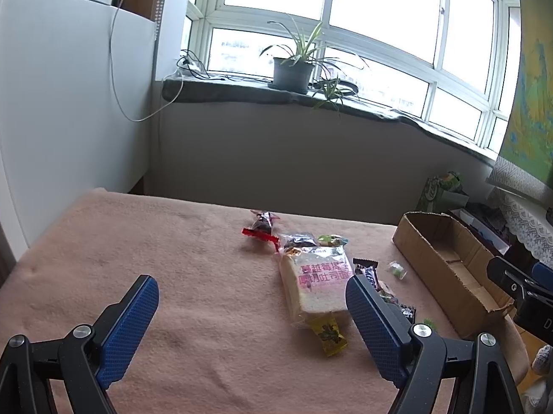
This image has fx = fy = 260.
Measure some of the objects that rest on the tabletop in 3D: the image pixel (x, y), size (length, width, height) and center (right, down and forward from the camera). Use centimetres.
yellow snack packet: [326, 328]; [4.7, 2.2, 2.7]; [5.8, 13.9, 25.5] cm

